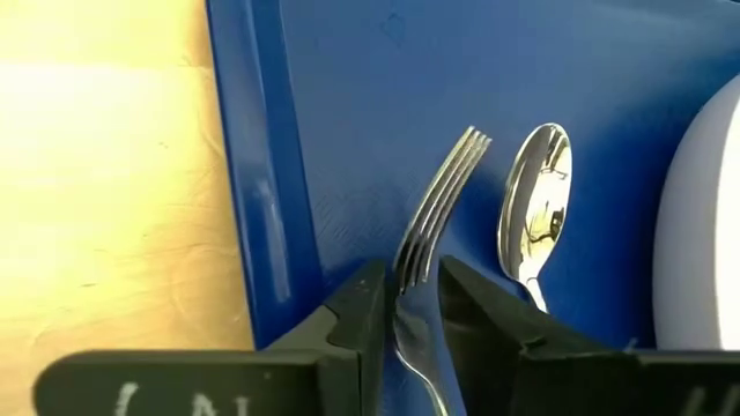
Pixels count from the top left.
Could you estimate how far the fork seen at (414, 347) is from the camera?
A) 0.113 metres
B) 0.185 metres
A)
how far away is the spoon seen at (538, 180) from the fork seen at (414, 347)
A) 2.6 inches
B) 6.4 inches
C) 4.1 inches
A)
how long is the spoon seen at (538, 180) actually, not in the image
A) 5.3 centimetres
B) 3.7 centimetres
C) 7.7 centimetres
A)
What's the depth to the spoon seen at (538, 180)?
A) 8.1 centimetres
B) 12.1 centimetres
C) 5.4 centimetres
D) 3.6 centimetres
B)
